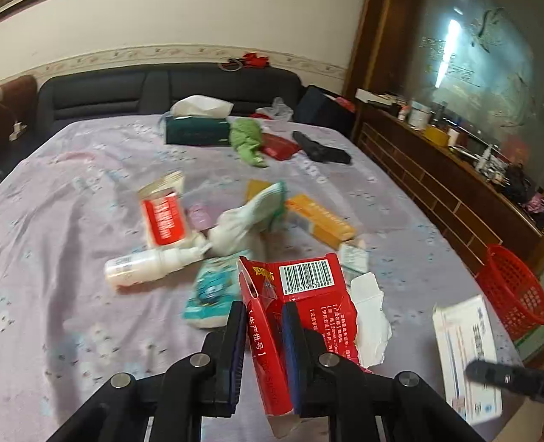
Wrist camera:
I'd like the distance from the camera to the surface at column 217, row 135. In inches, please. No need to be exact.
21
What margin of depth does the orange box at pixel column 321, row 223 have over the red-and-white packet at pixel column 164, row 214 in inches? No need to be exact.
3
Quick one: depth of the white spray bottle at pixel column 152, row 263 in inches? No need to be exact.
9
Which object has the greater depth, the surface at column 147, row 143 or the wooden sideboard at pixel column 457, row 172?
wooden sideboard at pixel column 457, row 172
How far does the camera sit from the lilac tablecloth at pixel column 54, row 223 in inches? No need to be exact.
11
